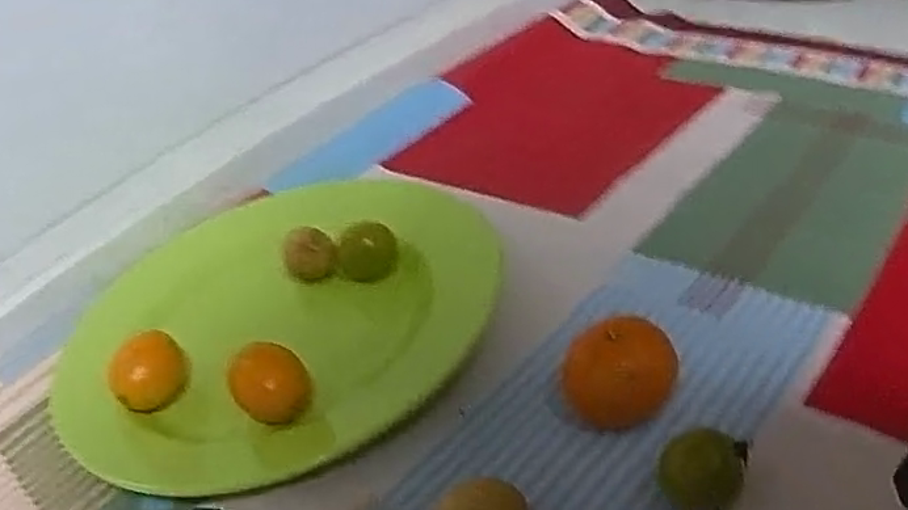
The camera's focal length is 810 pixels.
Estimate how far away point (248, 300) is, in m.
0.394
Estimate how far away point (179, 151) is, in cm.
44.3
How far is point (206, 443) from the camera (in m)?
0.310
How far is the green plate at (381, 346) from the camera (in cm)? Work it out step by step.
True span ≈ 21.7 cm
Edge pixels: (59, 439), (497, 235)
Apparent span = √((497 - 59)² + (439 - 235)²) = 483 px
Depth = focal length · true span / apparent span = 810 · 21.7 / 483 = 36.4 cm
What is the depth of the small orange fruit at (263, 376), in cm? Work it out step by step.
True span ≈ 3.5 cm
Edge pixels: (238, 351), (300, 414)
Apparent span = √((300 - 238)² + (414 - 351)²) = 88 px
Depth = focal length · true span / apparent span = 810 · 3.5 / 88 = 32.2 cm
